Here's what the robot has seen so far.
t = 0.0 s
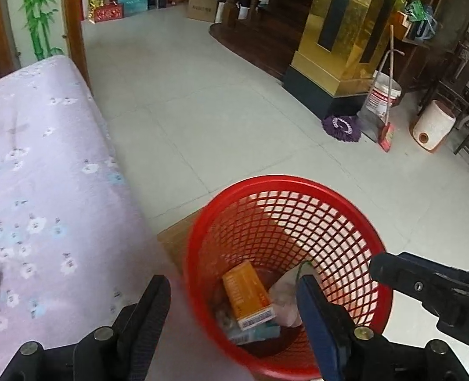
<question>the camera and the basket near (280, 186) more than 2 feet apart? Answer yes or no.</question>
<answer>no</answer>
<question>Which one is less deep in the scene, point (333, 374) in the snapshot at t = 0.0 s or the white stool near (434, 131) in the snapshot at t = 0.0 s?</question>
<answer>point (333, 374) in the snapshot at t = 0.0 s</answer>
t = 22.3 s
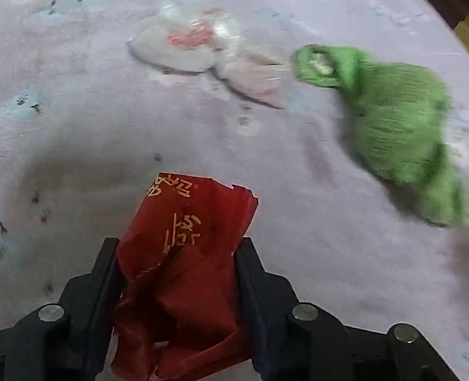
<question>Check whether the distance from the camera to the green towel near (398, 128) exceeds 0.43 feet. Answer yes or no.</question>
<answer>yes</answer>
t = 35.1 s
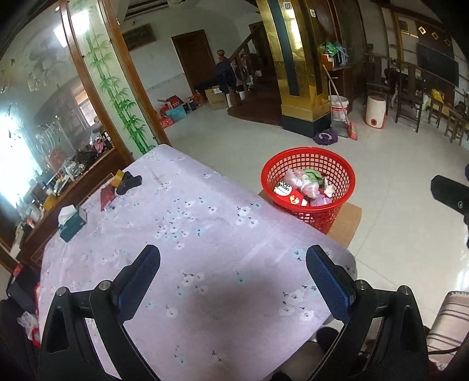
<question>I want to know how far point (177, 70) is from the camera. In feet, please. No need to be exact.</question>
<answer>12 feet</answer>
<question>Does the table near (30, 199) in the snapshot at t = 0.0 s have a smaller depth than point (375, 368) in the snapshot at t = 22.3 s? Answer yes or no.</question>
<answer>no</answer>
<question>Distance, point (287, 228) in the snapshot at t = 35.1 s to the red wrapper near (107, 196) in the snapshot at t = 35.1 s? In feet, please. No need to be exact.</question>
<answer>2 feet</answer>
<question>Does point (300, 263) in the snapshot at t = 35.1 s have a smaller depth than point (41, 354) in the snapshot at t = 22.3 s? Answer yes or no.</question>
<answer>no</answer>
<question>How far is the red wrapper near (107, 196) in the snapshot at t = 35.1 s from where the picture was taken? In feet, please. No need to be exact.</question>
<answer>2 feet</answer>
